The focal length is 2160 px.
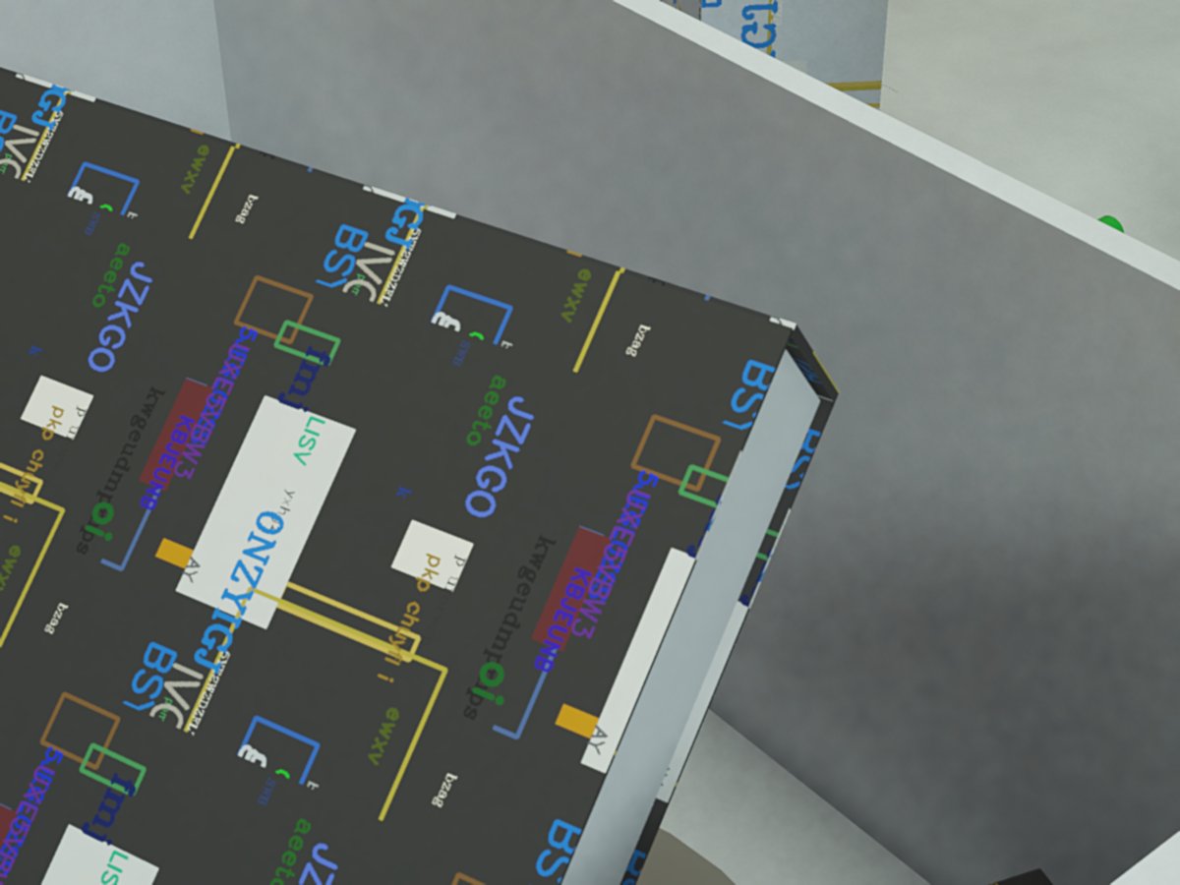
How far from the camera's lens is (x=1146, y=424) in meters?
0.355

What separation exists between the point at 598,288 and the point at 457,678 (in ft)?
0.195

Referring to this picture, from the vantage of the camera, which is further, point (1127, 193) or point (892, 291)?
point (1127, 193)

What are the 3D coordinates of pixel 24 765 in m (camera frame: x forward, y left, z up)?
(0.317, 0.083, -0.048)

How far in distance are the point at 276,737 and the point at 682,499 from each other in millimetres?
67

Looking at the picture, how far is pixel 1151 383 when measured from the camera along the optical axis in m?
0.350

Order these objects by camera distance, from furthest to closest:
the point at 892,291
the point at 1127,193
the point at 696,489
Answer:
the point at 1127,193, the point at 892,291, the point at 696,489

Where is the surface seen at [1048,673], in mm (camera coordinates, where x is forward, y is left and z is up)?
(400, -85, -43)

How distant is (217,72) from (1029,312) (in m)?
0.274

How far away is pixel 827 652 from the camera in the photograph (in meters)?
0.454

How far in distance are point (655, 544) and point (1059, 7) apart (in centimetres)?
55.7

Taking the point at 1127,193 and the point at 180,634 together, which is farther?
the point at 1127,193

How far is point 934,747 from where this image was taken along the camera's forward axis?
1.436 ft

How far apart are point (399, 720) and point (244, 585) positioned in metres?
0.033

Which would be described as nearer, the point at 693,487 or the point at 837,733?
the point at 693,487

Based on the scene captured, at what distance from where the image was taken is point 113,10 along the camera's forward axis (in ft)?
1.758

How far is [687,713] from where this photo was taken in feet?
1.054

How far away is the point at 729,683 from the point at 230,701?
19.9cm

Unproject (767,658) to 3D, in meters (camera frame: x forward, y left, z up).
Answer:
(0.473, -0.039, -0.047)

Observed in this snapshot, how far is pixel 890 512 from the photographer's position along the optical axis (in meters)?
0.418

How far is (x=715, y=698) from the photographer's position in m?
0.498

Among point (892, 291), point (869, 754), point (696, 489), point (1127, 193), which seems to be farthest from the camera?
point (1127, 193)

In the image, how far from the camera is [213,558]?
1.041ft
